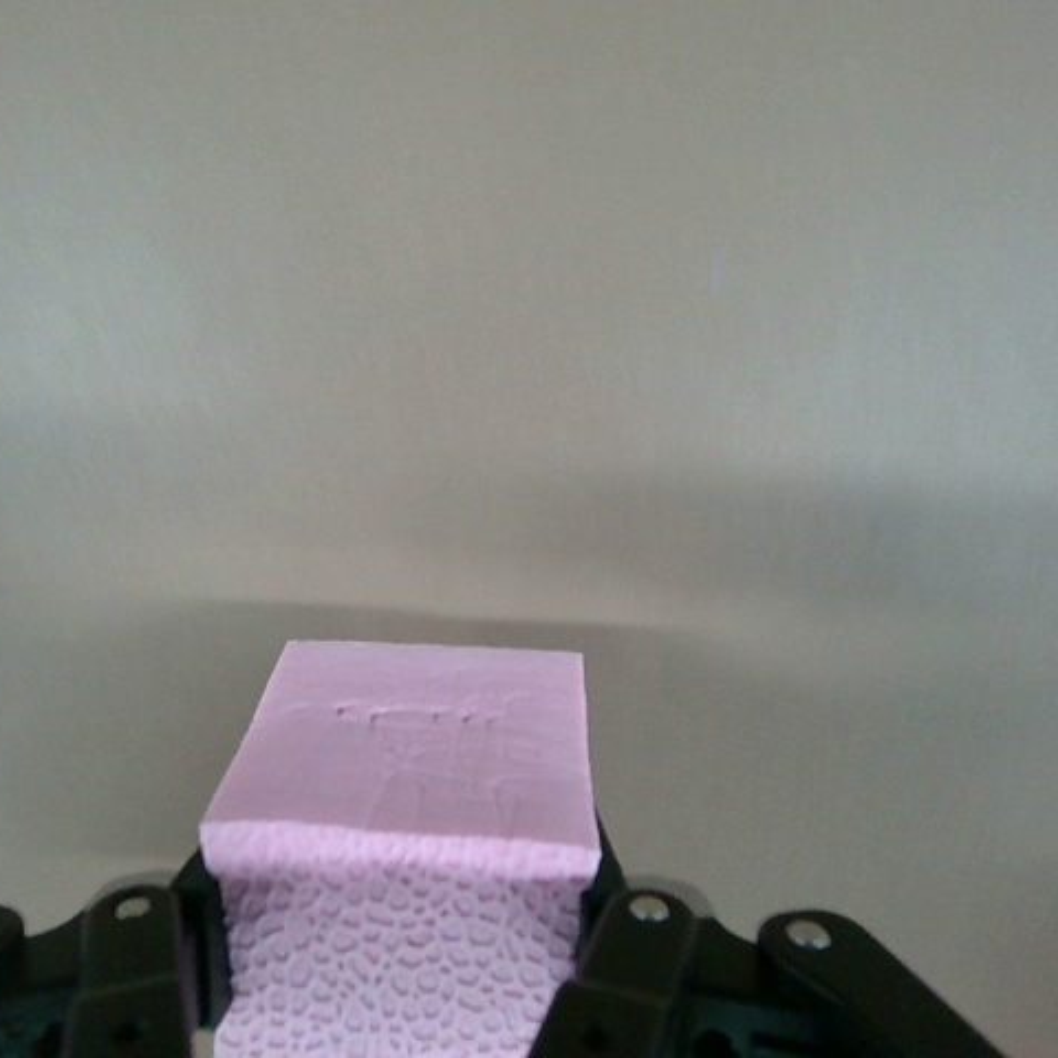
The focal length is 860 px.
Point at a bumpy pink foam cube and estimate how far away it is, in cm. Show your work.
Location: (400, 827)
Endpoints: (203, 849), (598, 849)
Size in the image = 598 − 203 = 395 px
Real size ≈ 5.4 cm
Depth = focal length × real size / size in the image = 860 × 5.4 / 395 = 11.8 cm
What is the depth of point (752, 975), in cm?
9.9
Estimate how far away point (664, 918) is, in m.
0.10
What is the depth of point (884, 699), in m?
0.24
